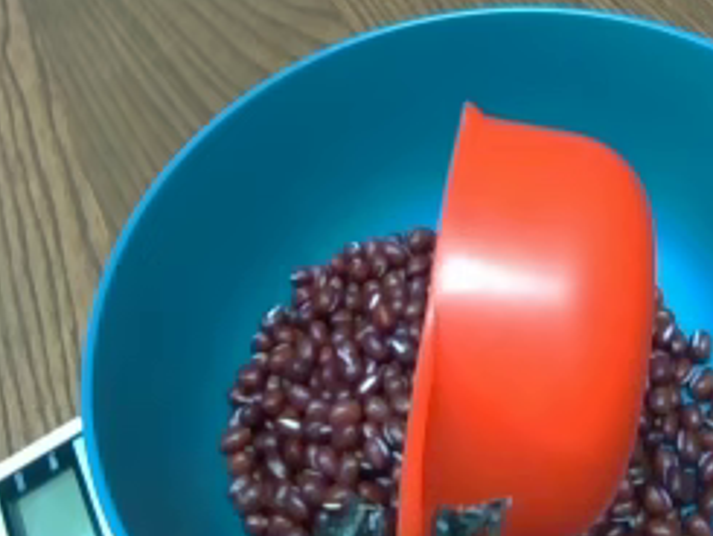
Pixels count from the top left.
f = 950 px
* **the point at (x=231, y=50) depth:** 399mm.
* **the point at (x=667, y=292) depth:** 246mm.
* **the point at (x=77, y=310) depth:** 332mm.
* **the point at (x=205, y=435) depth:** 222mm.
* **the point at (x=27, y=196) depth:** 368mm.
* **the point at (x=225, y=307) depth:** 238mm.
